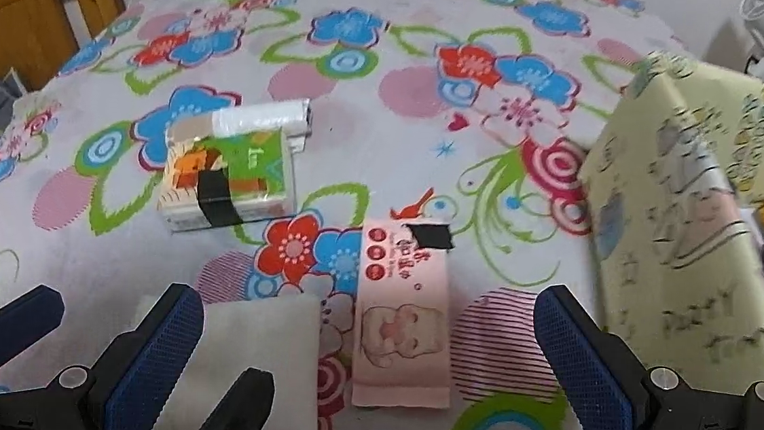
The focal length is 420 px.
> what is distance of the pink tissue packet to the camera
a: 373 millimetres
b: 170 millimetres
b
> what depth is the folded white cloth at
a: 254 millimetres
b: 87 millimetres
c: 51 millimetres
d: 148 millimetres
d
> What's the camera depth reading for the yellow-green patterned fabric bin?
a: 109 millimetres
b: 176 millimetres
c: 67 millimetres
a
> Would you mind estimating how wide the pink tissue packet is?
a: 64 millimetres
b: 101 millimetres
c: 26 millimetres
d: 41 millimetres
d
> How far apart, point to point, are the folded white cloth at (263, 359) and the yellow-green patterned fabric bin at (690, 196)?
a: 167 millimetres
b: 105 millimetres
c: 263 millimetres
a
